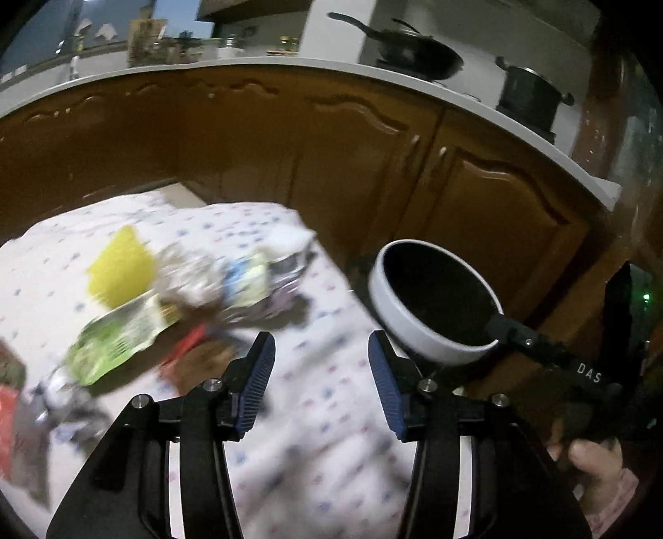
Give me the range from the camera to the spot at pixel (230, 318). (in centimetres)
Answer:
21.6 centimeters
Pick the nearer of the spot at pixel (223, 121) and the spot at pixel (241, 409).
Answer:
The spot at pixel (241, 409)
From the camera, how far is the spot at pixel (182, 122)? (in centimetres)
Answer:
111.8 centimeters
